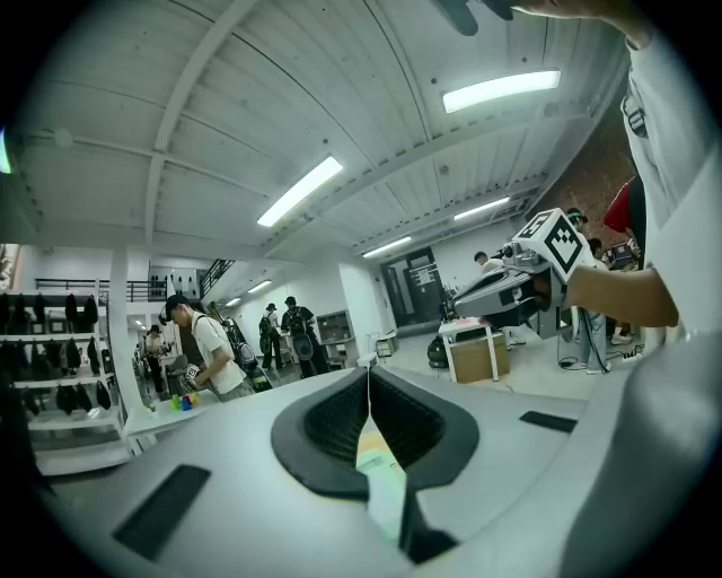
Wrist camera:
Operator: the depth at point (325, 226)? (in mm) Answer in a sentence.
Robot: Seen from the camera, point (325, 226) lies at a depth of 2990 mm.
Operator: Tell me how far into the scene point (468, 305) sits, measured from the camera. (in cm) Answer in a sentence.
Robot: Point (468, 305) has a depth from the camera of 19.9 cm.
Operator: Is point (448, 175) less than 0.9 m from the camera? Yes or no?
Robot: No.
